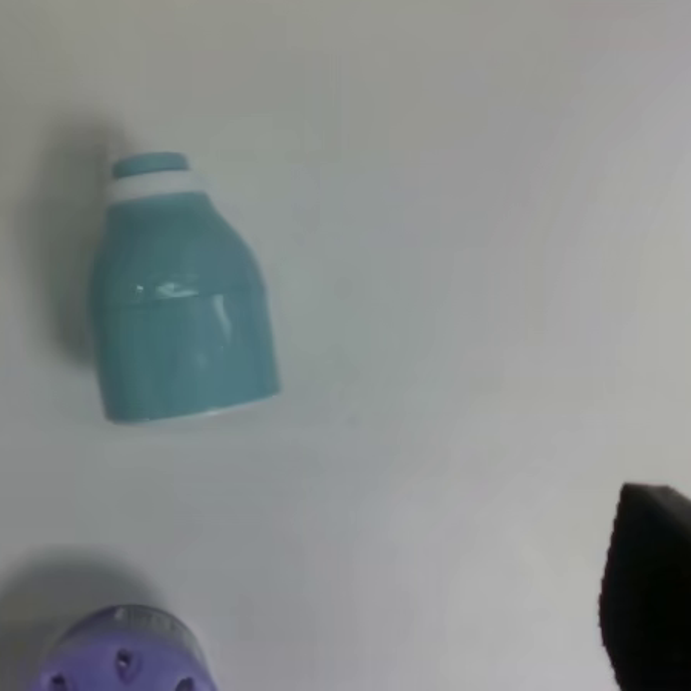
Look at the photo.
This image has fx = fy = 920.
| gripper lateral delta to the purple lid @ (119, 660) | left: 5.5cm |
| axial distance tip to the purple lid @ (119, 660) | 15.1cm |
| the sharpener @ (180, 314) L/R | left |
